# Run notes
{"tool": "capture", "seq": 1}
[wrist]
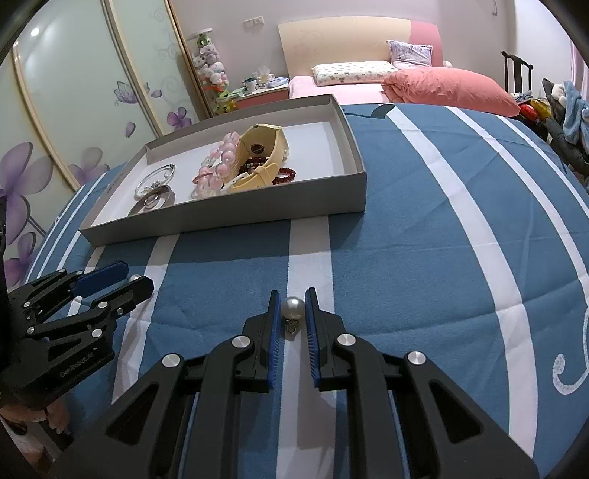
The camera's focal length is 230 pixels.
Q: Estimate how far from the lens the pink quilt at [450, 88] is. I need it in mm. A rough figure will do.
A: 685 mm
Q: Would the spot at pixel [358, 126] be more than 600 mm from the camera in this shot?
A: No
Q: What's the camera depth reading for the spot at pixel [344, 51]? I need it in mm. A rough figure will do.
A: 1432 mm
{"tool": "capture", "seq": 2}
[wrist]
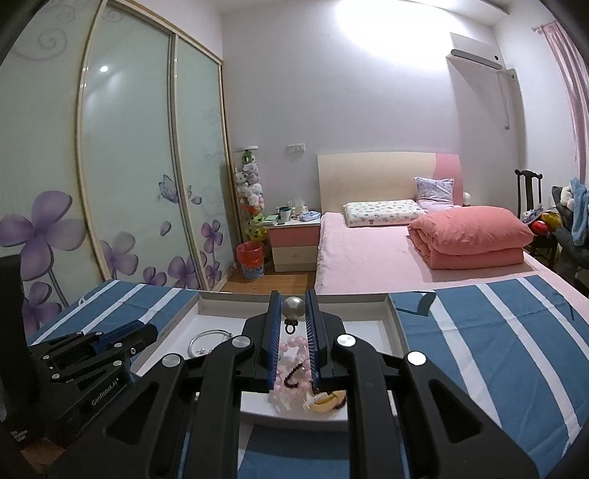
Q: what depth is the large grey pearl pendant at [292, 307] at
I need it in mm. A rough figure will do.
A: 118 mm
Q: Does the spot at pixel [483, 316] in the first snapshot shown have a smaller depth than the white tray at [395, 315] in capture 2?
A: Yes
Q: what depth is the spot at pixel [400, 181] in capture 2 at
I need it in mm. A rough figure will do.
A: 1941 mm
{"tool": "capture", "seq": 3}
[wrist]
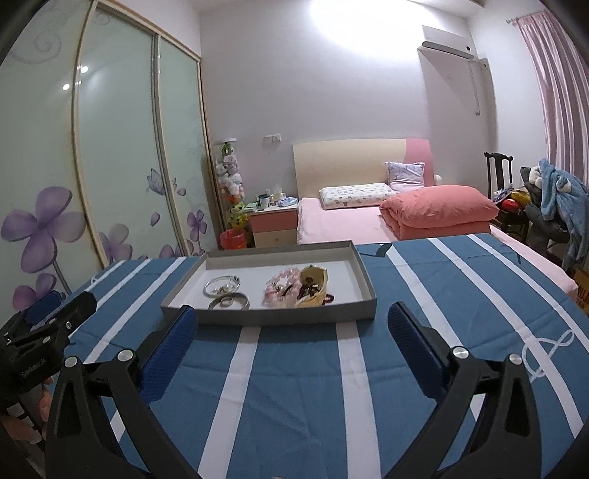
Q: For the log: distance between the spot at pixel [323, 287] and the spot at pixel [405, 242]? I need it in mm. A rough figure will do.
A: 282 mm
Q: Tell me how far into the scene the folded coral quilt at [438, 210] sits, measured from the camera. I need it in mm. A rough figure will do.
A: 1062 mm
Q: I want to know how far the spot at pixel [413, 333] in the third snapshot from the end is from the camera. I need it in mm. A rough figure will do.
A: 103 mm
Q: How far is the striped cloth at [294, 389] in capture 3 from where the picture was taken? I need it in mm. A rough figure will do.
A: 205 mm
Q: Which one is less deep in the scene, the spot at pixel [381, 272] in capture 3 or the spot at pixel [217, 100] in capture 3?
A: The spot at pixel [381, 272] in capture 3
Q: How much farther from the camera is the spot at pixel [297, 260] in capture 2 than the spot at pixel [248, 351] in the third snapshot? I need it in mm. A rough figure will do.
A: 1801 mm
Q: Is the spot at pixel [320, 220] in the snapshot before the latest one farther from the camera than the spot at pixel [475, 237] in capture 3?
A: Yes
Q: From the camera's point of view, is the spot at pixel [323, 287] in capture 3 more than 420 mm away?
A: No
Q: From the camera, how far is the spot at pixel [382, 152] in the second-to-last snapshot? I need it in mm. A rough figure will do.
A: 1923 mm
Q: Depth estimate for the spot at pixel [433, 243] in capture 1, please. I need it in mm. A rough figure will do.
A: 135 mm
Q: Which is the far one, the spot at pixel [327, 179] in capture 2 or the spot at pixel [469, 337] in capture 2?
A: The spot at pixel [327, 179] in capture 2
